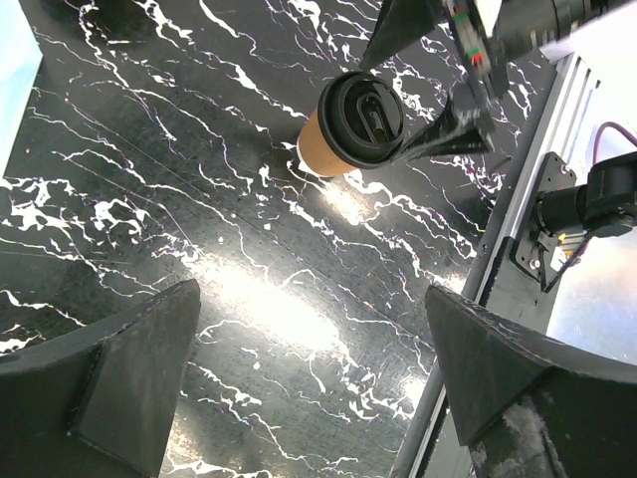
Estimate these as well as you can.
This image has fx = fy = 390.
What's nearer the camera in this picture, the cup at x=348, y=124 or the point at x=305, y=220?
The cup at x=348, y=124, by the look of it.

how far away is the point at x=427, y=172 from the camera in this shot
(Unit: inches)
Maybe 19.4 in.

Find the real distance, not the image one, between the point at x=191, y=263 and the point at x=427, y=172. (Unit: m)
About 0.308 m apart.

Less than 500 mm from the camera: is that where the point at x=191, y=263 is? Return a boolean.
True

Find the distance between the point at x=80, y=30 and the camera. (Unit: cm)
Roughly 34.0 cm.

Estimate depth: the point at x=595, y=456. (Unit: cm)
About 6.3 cm.

